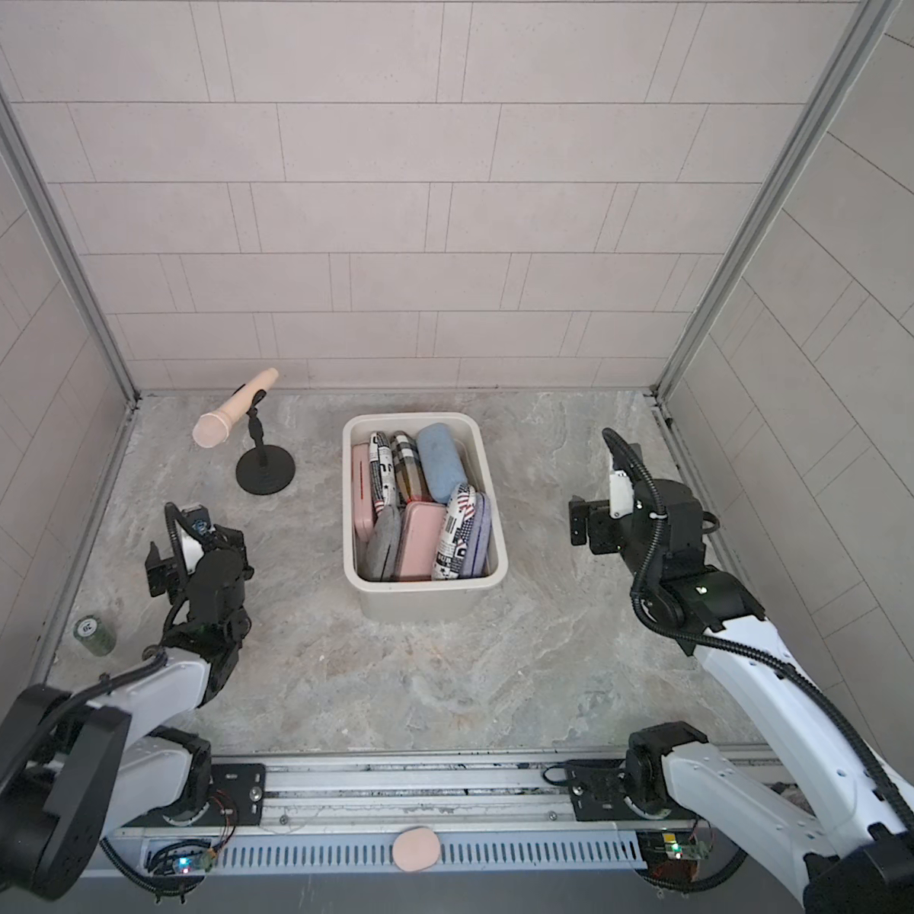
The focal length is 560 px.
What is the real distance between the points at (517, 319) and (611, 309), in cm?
18.7
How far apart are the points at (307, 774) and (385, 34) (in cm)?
101.0
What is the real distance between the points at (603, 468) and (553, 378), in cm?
24.7
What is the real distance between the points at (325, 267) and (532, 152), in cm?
39.4
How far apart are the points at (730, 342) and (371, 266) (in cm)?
68.7
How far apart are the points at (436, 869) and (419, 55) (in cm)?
105.7
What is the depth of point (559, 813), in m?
0.730
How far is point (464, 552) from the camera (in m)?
0.795
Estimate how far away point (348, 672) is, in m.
0.846
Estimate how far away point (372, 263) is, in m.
1.032
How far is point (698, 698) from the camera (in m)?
0.823
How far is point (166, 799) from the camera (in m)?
0.600
